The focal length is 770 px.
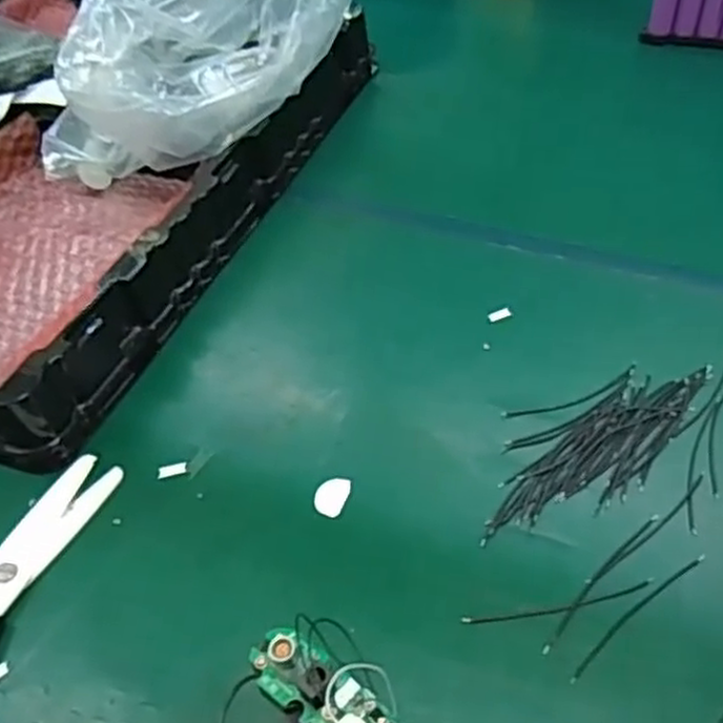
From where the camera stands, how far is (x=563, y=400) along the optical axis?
45.0 cm

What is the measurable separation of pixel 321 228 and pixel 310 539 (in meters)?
0.275

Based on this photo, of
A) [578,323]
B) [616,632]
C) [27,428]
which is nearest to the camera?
[616,632]

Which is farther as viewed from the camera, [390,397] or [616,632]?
[390,397]

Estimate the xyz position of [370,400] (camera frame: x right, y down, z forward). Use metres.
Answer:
(0.006, 0.024, 0.467)

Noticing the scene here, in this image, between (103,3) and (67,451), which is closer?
(67,451)

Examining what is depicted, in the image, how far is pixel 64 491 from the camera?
434mm

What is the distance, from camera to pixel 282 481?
0.433 meters

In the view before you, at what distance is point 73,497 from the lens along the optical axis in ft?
1.423

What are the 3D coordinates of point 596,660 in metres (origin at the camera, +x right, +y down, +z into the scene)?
(0.110, 0.140, 0.344)

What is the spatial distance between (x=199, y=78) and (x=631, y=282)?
1.088 ft

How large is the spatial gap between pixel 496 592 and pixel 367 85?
52.6 cm

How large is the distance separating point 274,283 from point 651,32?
0.476 metres

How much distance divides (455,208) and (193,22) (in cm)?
23.4

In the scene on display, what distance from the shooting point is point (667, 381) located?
453mm

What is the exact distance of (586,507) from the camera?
401 mm

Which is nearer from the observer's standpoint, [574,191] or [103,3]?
[103,3]

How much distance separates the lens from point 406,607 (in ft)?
1.222

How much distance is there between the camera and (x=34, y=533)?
0.417 metres

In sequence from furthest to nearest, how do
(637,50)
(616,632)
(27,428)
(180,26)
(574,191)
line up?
(637,50) > (574,191) > (180,26) > (27,428) > (616,632)

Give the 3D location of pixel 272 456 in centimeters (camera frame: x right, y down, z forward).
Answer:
(-5.0, 5.5, 44.5)

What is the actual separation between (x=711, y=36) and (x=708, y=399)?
0.461 metres

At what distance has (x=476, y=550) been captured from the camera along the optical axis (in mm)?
389
